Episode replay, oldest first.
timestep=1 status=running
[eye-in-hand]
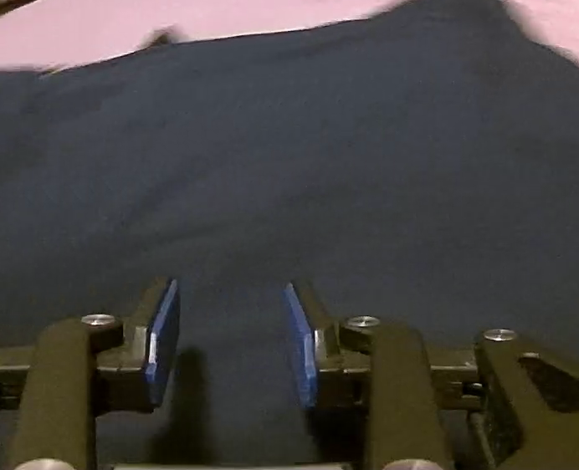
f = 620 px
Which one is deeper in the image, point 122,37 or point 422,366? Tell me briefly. Depth comparison of point 422,366 and point 122,37: the farther is point 122,37.
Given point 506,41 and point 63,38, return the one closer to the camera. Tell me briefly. Looking at point 506,41 and point 63,38, the camera sits closer to point 506,41.
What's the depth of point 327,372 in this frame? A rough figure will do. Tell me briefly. The range from the camera to point 327,372 is 10 centimeters.
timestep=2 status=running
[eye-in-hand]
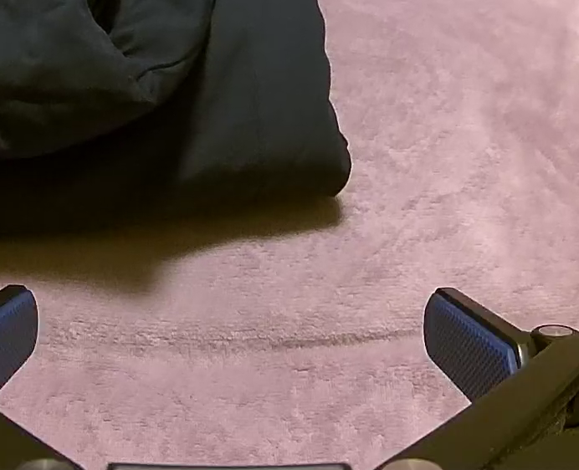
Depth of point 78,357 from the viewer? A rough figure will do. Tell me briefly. The depth of point 78,357 is 26 centimeters.
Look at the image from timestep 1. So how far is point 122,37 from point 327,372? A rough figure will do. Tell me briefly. Between point 122,37 and point 327,372, the distance is 49 centimeters.
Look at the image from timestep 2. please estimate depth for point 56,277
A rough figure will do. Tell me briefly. Point 56,277 sits 28 centimeters from the camera.
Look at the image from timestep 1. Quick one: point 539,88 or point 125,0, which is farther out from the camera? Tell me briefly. Of point 125,0 and point 539,88, the more remote from the camera is point 125,0.
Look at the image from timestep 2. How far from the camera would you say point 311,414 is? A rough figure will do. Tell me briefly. Along the camera's viewing axis, point 311,414 is 26 centimeters out.
